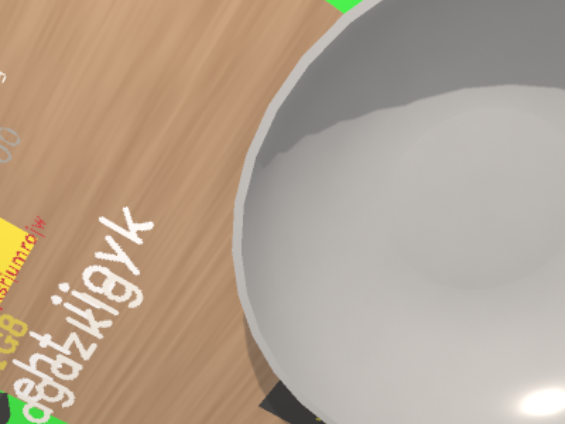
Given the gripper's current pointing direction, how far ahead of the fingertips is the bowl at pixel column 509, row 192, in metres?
0.122
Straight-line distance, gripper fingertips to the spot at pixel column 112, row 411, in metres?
0.195
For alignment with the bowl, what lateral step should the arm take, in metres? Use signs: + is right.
+0.083
